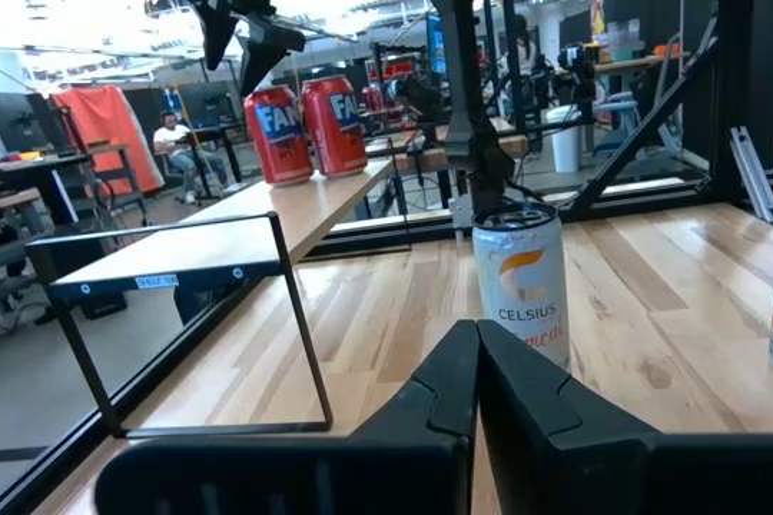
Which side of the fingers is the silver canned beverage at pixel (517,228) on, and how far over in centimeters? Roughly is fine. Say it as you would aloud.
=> right four centimetres
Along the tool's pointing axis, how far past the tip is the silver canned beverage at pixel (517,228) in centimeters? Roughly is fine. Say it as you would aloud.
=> seventeen centimetres
